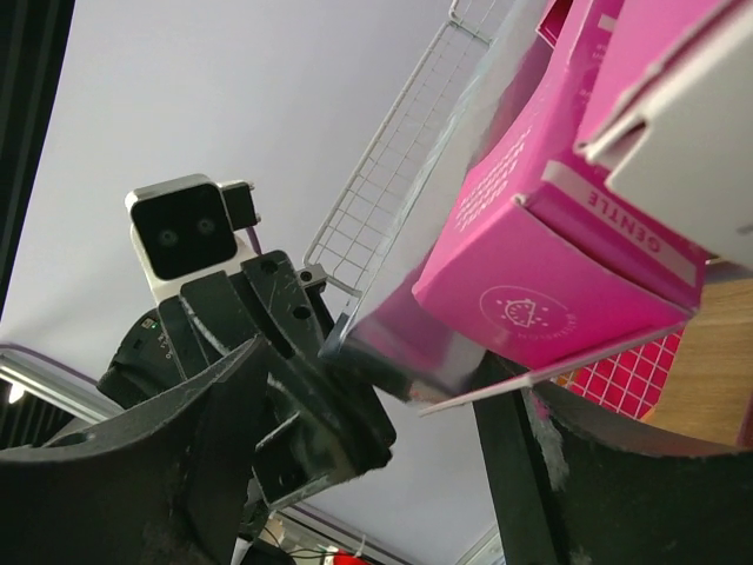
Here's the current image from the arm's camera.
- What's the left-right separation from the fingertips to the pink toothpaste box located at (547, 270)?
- 0.028 meters right.
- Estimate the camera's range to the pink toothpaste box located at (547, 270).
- 0.070 meters.
